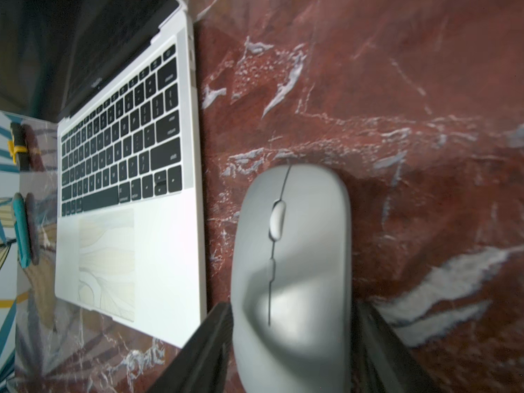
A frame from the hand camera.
How far to the side of the end effector does the mouse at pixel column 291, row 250 lie in metres? Left 0.001 m.
What's the range from the camera to the mouse in metres? About 0.093 m.
